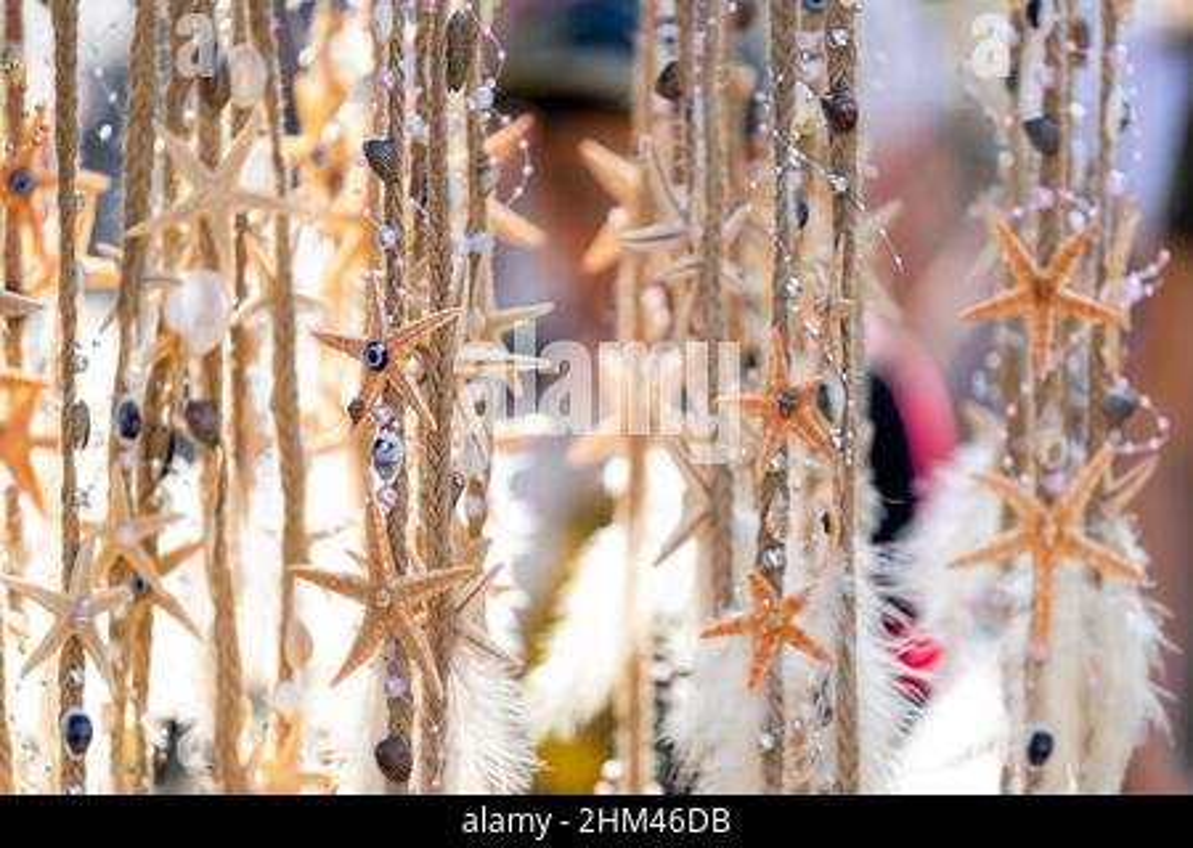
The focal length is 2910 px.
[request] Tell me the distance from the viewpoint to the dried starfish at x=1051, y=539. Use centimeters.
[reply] Roughly 77.0 cm from the viewpoint.
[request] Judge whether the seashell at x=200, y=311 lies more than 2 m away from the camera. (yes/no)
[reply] no
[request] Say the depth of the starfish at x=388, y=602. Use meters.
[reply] Roughly 0.686 m from the viewpoint.
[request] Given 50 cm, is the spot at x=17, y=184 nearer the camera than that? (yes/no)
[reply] no
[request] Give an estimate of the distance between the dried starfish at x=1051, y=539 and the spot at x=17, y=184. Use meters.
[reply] roughly 0.284 m
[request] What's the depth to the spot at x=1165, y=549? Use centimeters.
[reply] That's 93.0 cm.
